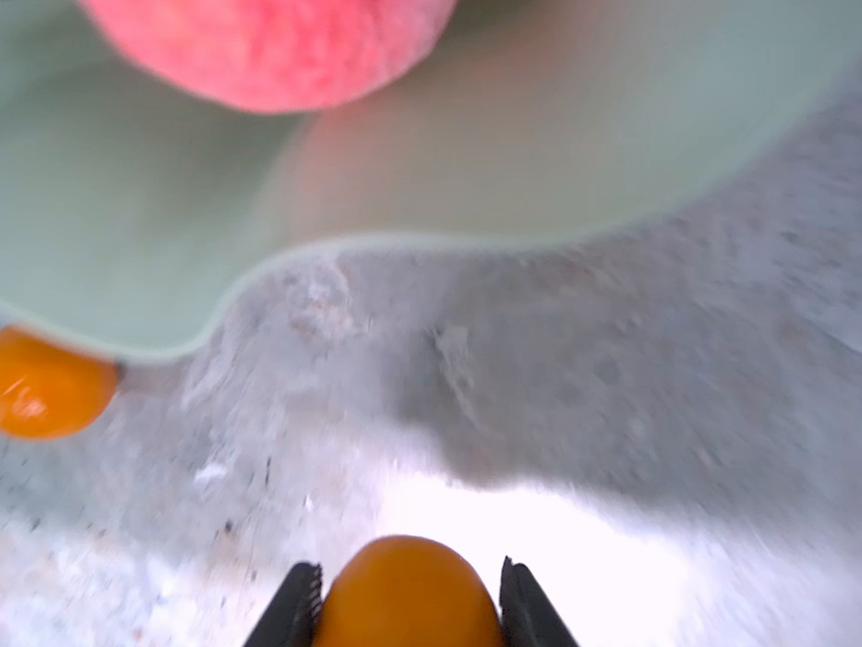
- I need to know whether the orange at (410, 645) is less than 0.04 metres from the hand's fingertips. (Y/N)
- Y
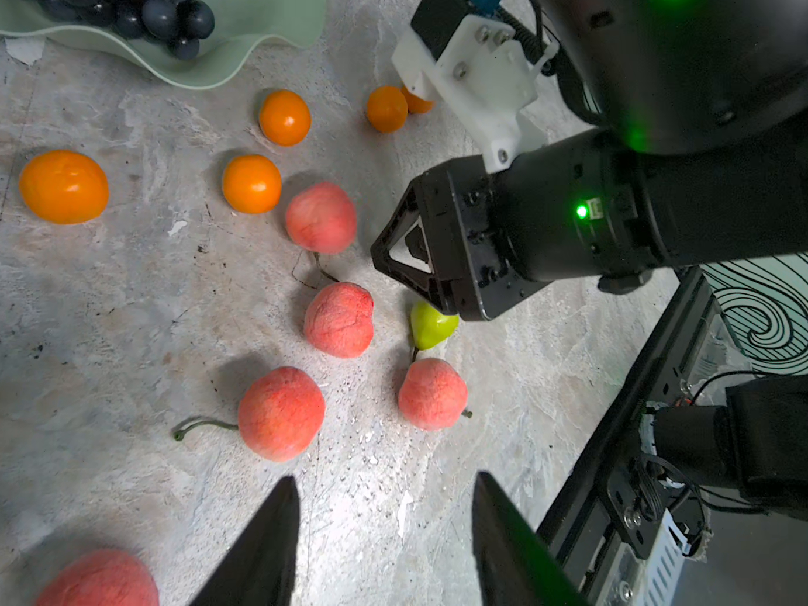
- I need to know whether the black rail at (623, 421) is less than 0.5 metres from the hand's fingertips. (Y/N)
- Y
